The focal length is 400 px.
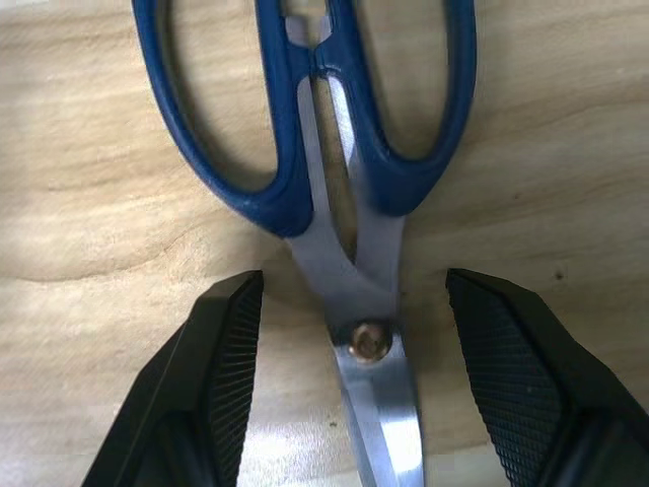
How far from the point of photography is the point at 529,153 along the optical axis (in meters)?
0.103

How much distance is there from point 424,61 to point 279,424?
102 millimetres

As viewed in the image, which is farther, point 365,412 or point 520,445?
point 365,412

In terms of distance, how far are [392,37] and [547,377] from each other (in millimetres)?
85

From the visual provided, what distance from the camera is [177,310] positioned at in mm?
107

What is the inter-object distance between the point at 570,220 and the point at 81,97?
0.131 m

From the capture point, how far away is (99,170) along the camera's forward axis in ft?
0.343

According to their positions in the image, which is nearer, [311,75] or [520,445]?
[520,445]

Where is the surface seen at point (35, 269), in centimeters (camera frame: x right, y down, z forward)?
(-7.9, 0.7, 10.8)

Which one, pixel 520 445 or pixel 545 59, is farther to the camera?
pixel 545 59

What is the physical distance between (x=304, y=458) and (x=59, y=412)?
0.069m

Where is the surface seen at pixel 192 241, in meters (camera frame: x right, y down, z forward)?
(-0.035, -0.001, 0.105)

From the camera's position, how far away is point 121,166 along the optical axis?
104 millimetres

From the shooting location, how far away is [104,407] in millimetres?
109

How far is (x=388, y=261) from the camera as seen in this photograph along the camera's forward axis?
0.324ft

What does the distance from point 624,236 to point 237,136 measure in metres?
0.103

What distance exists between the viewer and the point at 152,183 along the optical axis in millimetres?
104

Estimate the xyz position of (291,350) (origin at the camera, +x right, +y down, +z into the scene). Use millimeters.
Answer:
(-9, 28, 104)

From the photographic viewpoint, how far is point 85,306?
0.108m

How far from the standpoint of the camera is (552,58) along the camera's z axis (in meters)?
0.102

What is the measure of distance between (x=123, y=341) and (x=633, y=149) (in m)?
0.144
